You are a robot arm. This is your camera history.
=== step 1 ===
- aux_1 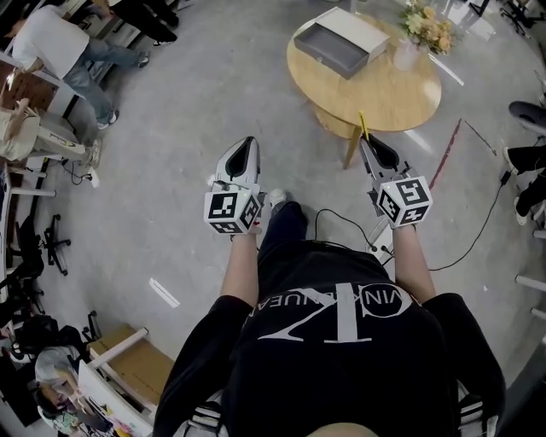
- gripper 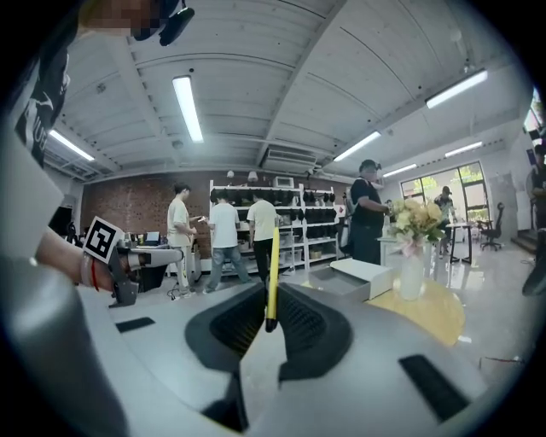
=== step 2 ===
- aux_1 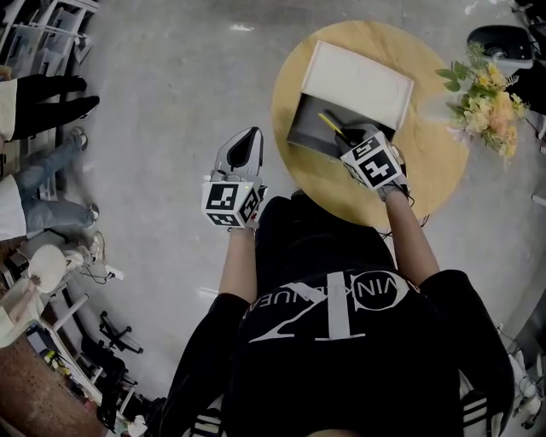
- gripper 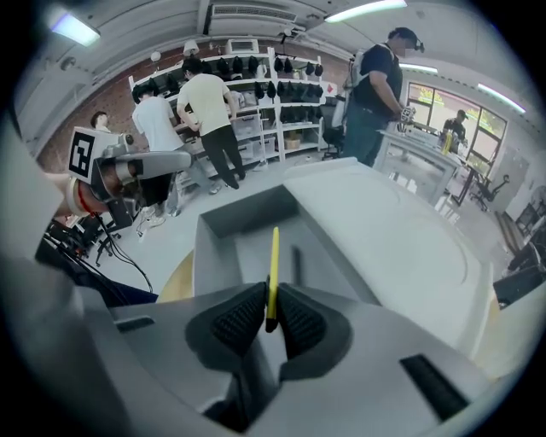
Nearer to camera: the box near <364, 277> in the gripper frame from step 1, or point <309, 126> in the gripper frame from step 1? box near <364, 277> in the gripper frame from step 1
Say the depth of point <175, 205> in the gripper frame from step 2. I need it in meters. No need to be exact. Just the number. 1.5
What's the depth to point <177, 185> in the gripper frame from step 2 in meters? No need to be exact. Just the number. 1.8
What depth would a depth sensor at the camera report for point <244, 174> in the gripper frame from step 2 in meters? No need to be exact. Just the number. 2.0
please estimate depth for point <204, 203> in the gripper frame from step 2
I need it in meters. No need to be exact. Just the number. 1.7
